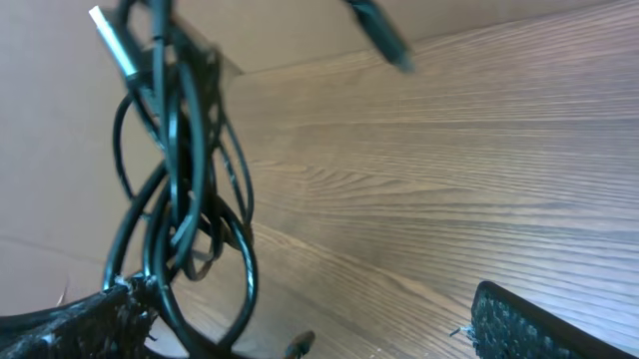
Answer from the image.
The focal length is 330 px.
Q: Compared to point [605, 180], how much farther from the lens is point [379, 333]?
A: 2.6 inches.
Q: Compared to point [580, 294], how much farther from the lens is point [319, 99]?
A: 14.6 inches.
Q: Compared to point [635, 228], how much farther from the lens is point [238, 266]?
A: 11.7 inches.
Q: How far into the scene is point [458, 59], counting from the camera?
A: 18.6 inches.
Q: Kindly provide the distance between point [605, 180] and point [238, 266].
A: 20.2 inches.
